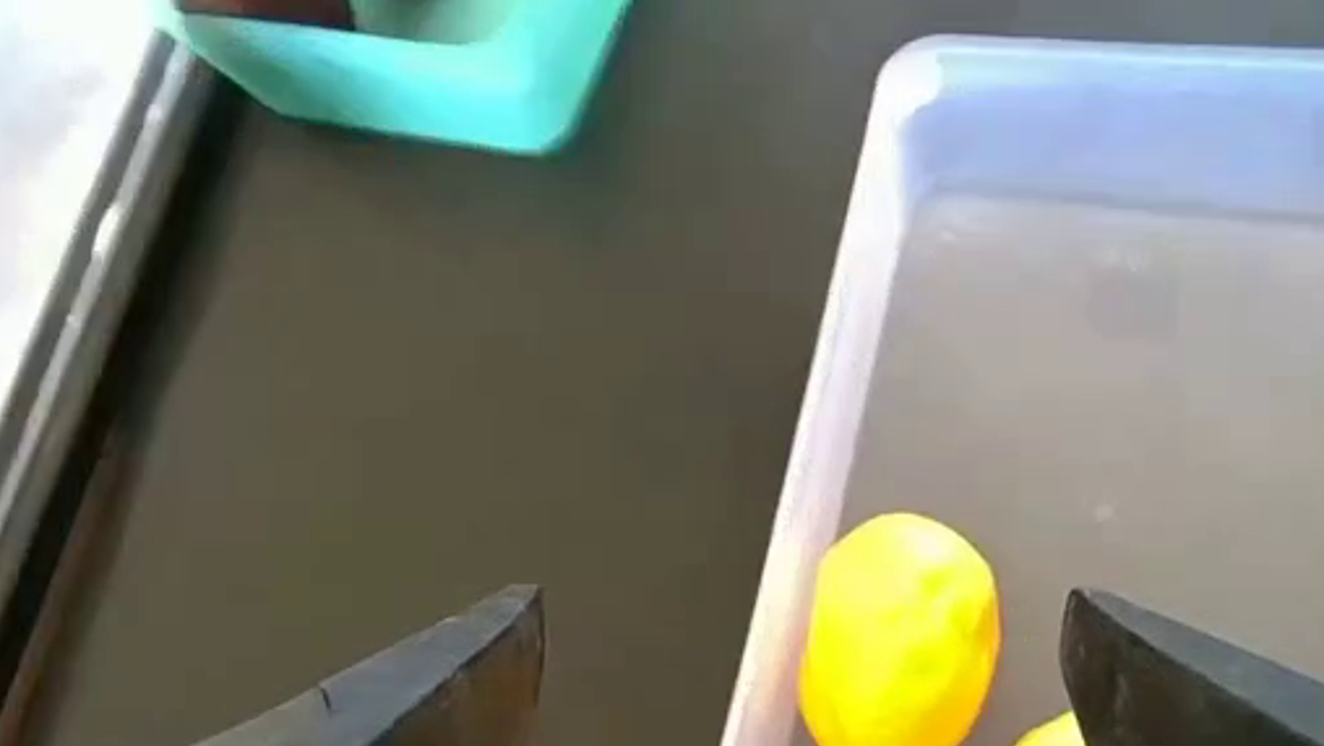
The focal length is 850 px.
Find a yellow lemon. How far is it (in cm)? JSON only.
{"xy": [903, 624], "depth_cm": 22.4}
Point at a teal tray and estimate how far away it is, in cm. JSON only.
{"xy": [470, 74], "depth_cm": 31.5}
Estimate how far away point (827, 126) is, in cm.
34.0
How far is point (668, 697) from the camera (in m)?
0.280
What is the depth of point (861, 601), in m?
0.232
